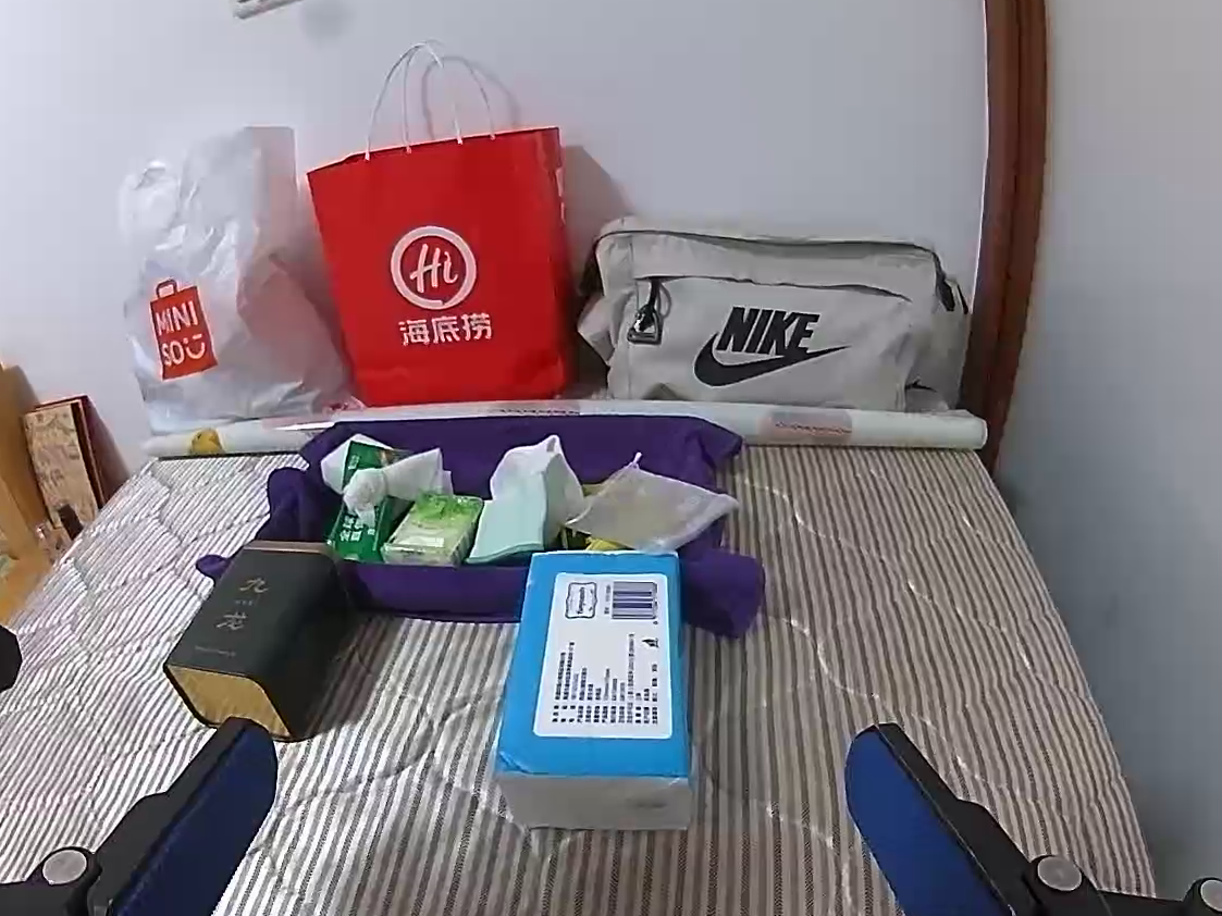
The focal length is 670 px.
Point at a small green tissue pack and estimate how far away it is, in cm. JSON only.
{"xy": [432, 528], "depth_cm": 48.5}
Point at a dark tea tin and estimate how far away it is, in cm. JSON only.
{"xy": [261, 647], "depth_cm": 35.5}
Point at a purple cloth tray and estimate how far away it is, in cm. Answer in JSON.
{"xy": [441, 585], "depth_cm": 43.2}
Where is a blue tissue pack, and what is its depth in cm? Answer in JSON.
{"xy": [601, 685], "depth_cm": 32.0}
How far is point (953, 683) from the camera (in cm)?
36.1
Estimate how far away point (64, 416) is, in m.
0.84
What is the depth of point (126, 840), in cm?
7.1
